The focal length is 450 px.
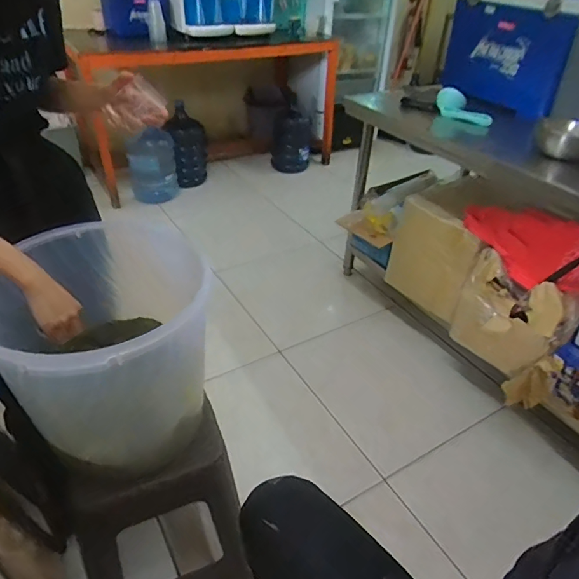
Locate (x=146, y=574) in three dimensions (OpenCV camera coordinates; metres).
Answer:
(-0.344, 0.685, 1.074)

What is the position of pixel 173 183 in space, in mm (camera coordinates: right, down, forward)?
(-714, -654, 2790)

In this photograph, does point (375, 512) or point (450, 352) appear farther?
point (450, 352)

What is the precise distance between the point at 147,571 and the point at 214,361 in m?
0.766

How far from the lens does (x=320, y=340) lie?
5.738 feet

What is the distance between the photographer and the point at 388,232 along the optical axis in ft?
5.703

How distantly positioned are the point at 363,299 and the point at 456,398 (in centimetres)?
62.6

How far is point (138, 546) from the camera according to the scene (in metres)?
1.094

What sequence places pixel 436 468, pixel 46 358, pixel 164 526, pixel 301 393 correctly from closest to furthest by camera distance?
pixel 46 358
pixel 164 526
pixel 436 468
pixel 301 393

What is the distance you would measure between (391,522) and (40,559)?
33.01 inches

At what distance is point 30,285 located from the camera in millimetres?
687

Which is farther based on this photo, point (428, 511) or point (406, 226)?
point (406, 226)

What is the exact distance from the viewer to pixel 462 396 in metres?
1.577

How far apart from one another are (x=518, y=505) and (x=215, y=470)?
2.986ft

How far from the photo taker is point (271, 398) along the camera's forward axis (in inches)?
57.14

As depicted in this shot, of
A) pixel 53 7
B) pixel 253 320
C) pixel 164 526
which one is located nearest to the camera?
pixel 53 7

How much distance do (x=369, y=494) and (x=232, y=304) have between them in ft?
3.245

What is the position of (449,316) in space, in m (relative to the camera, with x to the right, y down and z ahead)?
(0.557, 0.096, 1.580)

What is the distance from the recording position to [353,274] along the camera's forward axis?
2162mm

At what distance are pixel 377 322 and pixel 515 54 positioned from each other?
3.518 ft

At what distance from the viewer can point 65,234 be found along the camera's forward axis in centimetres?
78.7

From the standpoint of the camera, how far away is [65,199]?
0.872 m

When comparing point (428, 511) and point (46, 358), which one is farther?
point (428, 511)
